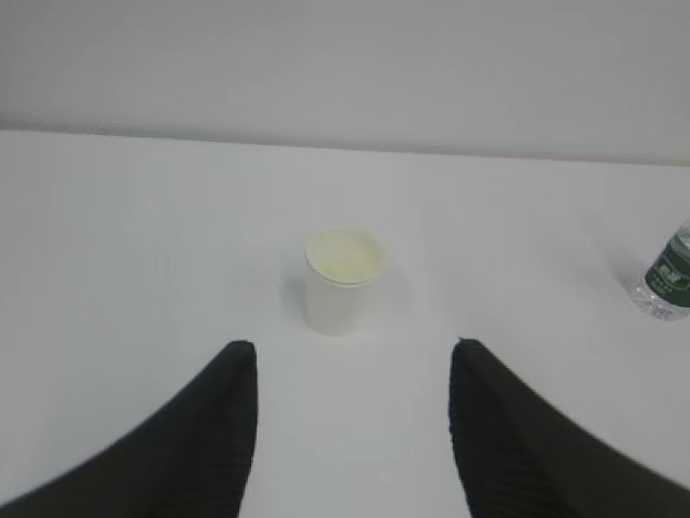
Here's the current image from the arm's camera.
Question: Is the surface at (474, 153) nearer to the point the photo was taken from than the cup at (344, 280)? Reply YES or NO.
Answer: NO.

